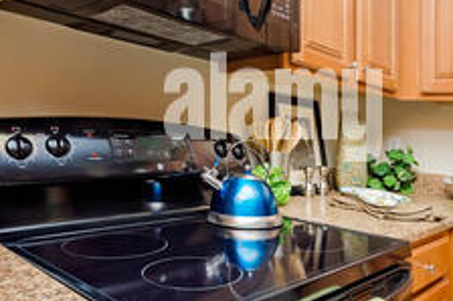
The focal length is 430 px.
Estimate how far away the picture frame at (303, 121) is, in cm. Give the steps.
Endpoints: (292, 95), (302, 169)
Real size ≈ 33.1 cm
Size in pixels = √((302 − 292)² + (169 − 95)²) = 75 px
Distance from the camera = focal length × real size ÷ size in pixels = 430 × 33.1 ÷ 75 = 189.8 cm
